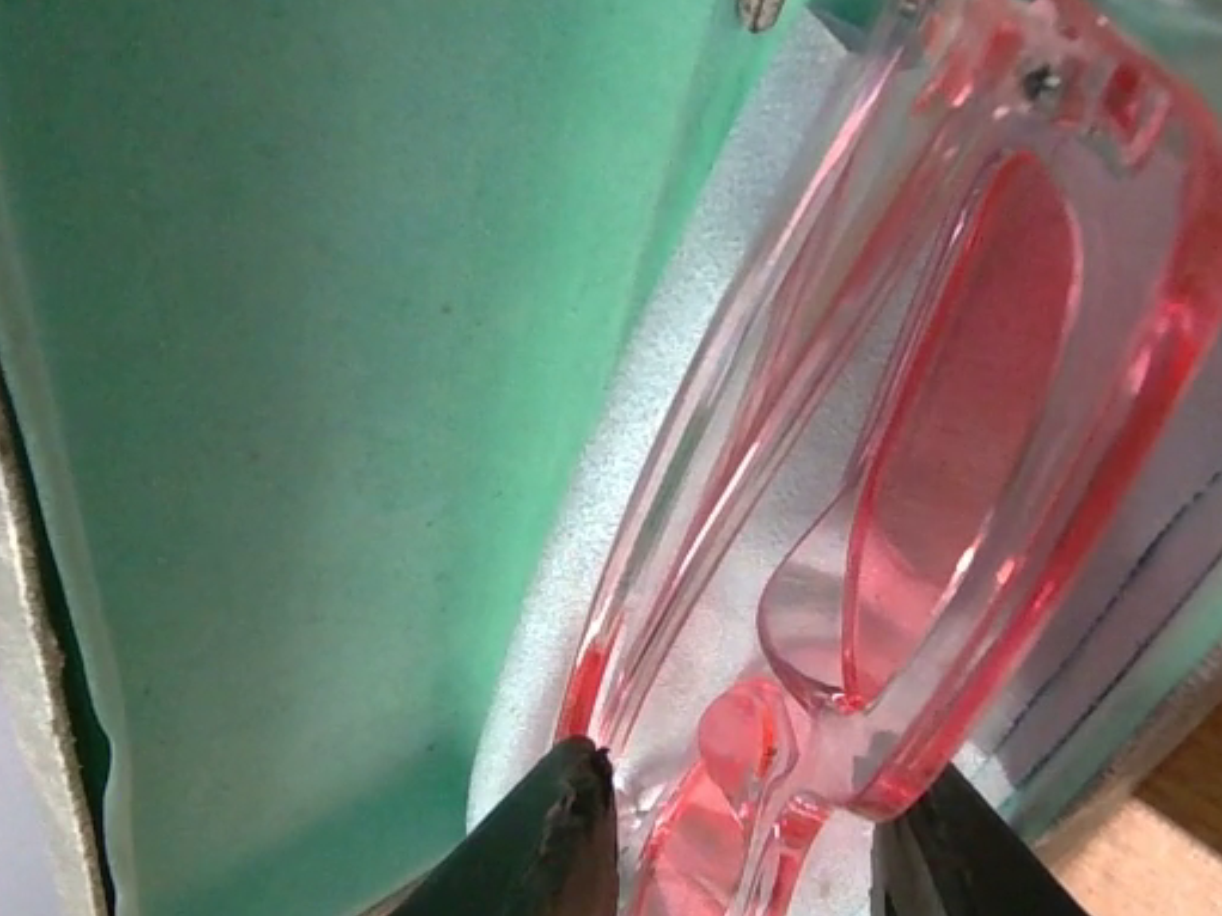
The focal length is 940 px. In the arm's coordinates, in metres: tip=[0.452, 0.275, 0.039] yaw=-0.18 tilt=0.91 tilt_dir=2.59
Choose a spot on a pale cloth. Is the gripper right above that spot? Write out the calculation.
Pale cloth: at (596, 493)
Spot straight below the gripper: (804, 746)
Gap right in the picture ≈ -0.033 m
Gap up in the picture ≈ 0.024 m
Picture right, in the arm's axes = (cos(yaw), sin(yaw)) = (cos(-0.18), sin(-0.18)) = (0.984, -0.179)
Picture up, in the arm's axes = (-sin(yaw), cos(yaw)) = (0.179, 0.984)
Move = gap right × picture right + gap up × picture up = -0.033 × (0.984, -0.179) + 0.024 × (0.179, 0.984) = (-0.028, 0.030) m
Goal = tip + move = (0.452, 0.275) + (-0.028, 0.030) = (0.424, 0.305) m
Length of the move = √((-0.028)² + 0.030²) = 0.041 m
Lined up (within 0.02 m)? 0.041 ≥ 0.02, so no
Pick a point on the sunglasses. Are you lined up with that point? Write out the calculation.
Sunglasses: at (929, 434)
Spot straight below the gripper: (804, 746)
Gap right in the picture ≈ 0.009 m
Gap up in the picture ≈ 0.034 m
Picture right, in the arm's axes = (cos(yaw), sin(yaw)) = (cos(-0.18), sin(-0.18)) = (0.984, -0.179)
Picture up, in the arm's axes = (-sin(yaw), cos(yaw)) = (0.179, 0.984)
Move = gap right × picture right + gap up × picture up = 0.009 × (0.984, -0.179) + 0.034 × (0.179, 0.984) = (0.015, 0.032) m
Goal = tip + move = (0.452, 0.275) + (0.015, 0.032) = (0.467, 0.307) m
Length of the move = √(0.015² + 0.032²) = 0.035 m
Lined up (within 0.02 m)? 0.035 ≥ 0.02, so no
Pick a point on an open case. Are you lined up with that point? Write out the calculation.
Open case: at (331, 364)
Spot straight below the gripper: (804, 746)
Gap right in the picture ≈ -0.027 m
Gap up in the picture ≈ 0.043 m
Picture right, in the arm's axes = (cos(yaw), sin(yaw)) = (cos(-0.18), sin(-0.18)) = (0.984, -0.179)
Picture up, in the arm's axes = (-sin(yaw), cos(yaw)) = (0.179, 0.984)
Move = gap right × picture right + gap up × picture up = -0.027 × (0.984, -0.179) + 0.043 × (0.179, 0.984) = (-0.019, 0.047) m
Goal = tip + move = (0.452, 0.275) + (-0.019, 0.047) = (0.433, 0.322) m
Length of the move = √((-0.019)² + 0.047²) = 0.051 m
Lined up (within 0.02 m)? 0.051 ≥ 0.02, so no
